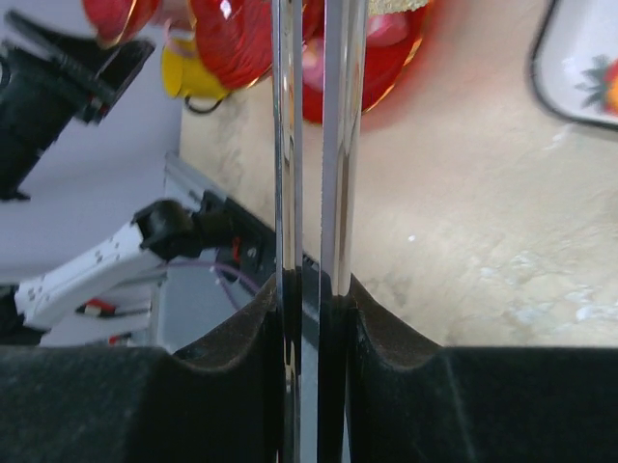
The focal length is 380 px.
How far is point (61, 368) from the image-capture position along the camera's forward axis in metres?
0.03

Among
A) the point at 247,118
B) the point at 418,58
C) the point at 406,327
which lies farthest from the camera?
the point at 247,118

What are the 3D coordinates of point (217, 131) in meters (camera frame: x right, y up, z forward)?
(-0.171, 0.184, 0.663)

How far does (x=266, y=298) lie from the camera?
10.9 centimetres

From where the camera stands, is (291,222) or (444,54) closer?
(291,222)

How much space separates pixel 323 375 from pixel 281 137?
65mm

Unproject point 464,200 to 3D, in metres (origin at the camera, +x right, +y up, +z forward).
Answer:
(0.136, 0.033, 0.344)

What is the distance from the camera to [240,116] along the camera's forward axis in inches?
23.69

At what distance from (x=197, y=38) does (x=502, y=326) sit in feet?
1.31

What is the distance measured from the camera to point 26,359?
3.4cm

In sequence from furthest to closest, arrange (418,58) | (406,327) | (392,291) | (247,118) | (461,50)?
(247,118) → (392,291) → (418,58) → (461,50) → (406,327)

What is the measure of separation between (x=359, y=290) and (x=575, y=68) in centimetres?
26.2

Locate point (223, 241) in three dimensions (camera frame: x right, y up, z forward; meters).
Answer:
(-0.151, -0.008, 0.624)

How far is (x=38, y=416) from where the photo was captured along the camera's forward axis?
0.101 feet

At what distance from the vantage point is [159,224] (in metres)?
0.54

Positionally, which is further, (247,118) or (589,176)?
(247,118)

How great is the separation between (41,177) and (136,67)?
47.8 centimetres

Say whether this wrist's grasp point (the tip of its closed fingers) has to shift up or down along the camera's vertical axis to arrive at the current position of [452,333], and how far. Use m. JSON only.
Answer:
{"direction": "down", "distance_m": 0.079}

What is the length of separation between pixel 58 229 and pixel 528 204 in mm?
861

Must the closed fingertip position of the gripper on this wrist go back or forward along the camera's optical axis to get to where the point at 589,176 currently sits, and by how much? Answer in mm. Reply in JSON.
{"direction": "forward", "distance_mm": 121}

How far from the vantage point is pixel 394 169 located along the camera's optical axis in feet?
1.30

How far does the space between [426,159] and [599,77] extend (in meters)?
0.14

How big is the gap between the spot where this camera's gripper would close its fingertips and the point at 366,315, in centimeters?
5.6

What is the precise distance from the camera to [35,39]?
330mm

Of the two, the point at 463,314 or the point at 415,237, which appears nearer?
the point at 463,314

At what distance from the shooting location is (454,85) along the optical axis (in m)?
0.34

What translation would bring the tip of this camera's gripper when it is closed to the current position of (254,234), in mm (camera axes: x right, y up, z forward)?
(-95, 19, 450)
